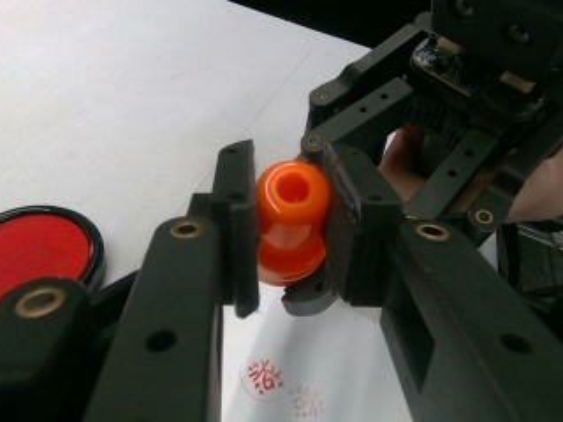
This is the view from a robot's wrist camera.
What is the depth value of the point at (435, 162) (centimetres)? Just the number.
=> 18
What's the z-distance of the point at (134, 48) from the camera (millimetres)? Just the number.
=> 351
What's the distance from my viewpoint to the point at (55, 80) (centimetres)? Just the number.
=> 29
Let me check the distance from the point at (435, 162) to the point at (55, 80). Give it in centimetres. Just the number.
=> 29
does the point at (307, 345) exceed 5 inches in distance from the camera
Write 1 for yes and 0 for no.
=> 1
